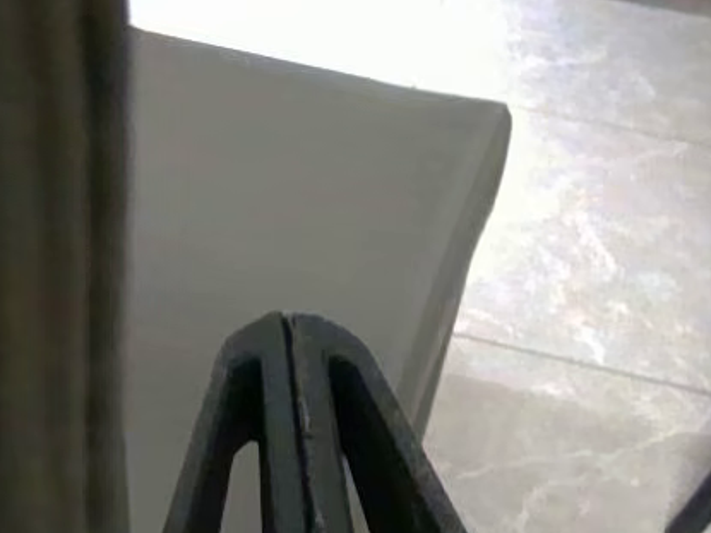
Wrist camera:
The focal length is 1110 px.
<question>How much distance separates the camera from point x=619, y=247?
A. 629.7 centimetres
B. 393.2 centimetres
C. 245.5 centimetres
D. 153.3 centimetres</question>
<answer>D.</answer>
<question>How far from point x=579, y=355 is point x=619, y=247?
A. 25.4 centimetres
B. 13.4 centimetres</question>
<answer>A.</answer>
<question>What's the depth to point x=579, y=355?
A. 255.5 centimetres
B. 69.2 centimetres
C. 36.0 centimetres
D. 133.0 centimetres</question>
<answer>D.</answer>
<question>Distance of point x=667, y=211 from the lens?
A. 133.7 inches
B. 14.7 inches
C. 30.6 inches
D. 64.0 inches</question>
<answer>D.</answer>
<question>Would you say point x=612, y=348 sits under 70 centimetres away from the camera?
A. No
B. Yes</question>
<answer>A.</answer>
